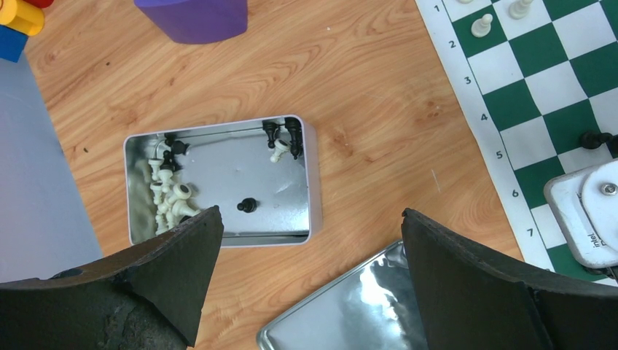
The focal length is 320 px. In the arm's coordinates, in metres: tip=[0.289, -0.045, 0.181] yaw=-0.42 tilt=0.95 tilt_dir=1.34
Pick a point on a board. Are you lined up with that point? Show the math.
Board: pixel (533, 73)
Where the gripper would land if it went straight down: (355, 201)
Offset right in the image ≈ 0.157 m
Offset up in the image ≈ 0.117 m
Image right, in the arm's axes = (cos(yaw), sin(yaw)) = (cos(-0.42), sin(-0.42)) = (0.913, -0.408)
Image up, in the arm's axes = (-sin(yaw), cos(yaw)) = (0.408, 0.913)
Move = offset right × image right + offset up × image up = 0.157 × (0.913, -0.408) + 0.117 × (0.408, 0.913) = (0.191, 0.043) m
Goal = tip + move = (0.289, -0.045) + (0.191, 0.043) = (0.480, -0.002) m
Distance to move = √(0.191² + 0.043²) = 0.196 m
Lined up (within 0.02 m)? 0.196 ≥ 0.02, so no
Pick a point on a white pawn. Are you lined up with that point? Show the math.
White pawn: pixel (482, 25)
Where the gripper would land if it went straight down: (355, 201)
Offset right in the image ≈ 0.112 m
Offset up in the image ≈ 0.158 m
Image right, in the arm's axes = (cos(yaw), sin(yaw)) = (cos(-0.42), sin(-0.42)) = (0.913, -0.408)
Image up, in the arm's axes = (-sin(yaw), cos(yaw)) = (0.408, 0.913)
Move = offset right × image right + offset up × image up = 0.112 × (0.913, -0.408) + 0.158 × (0.408, 0.913) = (0.167, 0.099) m
Goal = tip + move = (0.289, -0.045) + (0.167, 0.099) = (0.456, 0.054) m
Distance to move = √(0.167² + 0.099²) = 0.194 m
Lined up (within 0.02 m)? 0.194 ≥ 0.02, so no
